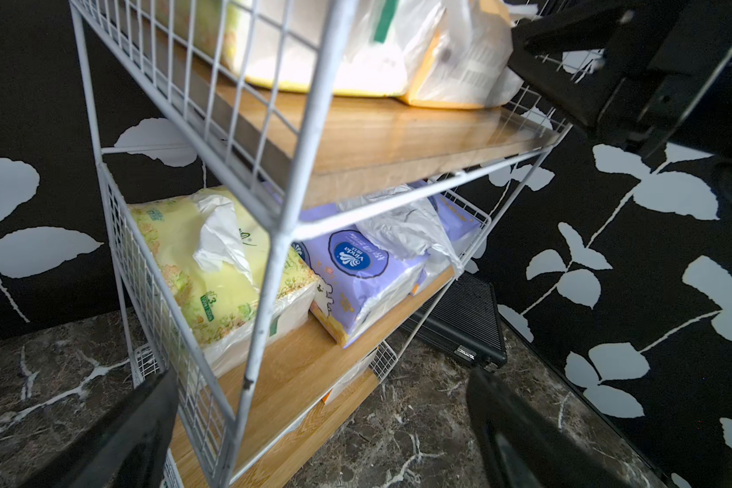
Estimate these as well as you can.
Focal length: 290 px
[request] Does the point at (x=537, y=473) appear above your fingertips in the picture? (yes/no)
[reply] no
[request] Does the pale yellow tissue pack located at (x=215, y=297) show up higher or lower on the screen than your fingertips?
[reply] higher
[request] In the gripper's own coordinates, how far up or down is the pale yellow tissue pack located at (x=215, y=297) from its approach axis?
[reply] down by 2.2 cm
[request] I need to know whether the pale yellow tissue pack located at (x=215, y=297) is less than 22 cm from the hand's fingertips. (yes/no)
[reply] yes
